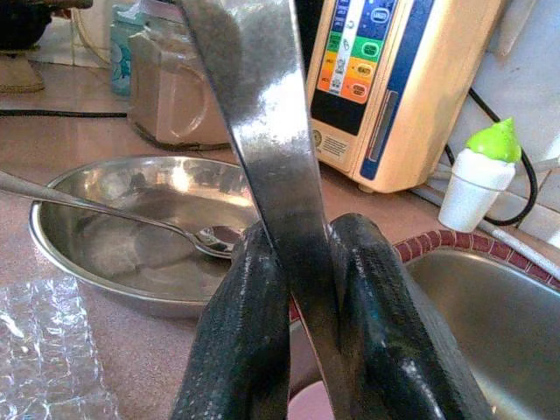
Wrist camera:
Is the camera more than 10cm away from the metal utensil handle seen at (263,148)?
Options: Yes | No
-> No
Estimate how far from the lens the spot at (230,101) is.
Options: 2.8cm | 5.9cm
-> 5.9cm
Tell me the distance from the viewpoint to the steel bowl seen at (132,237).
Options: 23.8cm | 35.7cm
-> 23.8cm
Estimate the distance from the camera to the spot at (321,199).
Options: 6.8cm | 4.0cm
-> 6.8cm
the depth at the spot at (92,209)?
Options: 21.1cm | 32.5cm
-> 21.1cm
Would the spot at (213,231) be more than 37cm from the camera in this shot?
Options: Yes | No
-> No
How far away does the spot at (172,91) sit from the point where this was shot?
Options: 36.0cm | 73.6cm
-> 36.0cm
